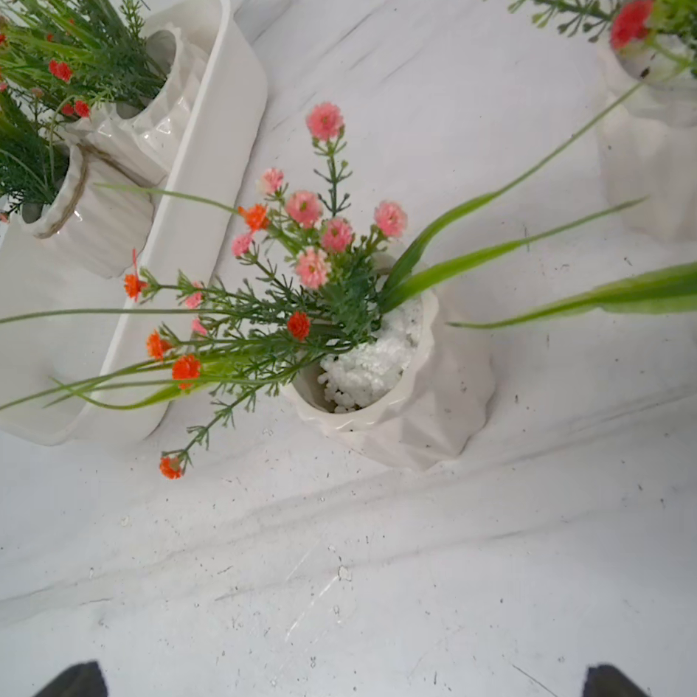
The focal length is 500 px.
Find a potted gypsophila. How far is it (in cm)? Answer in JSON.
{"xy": [333, 333], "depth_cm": 19.2}
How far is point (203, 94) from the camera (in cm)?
34.9
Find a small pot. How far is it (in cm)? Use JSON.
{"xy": [92, 223], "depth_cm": 42.8}
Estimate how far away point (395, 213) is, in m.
0.151
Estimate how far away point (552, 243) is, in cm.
26.4
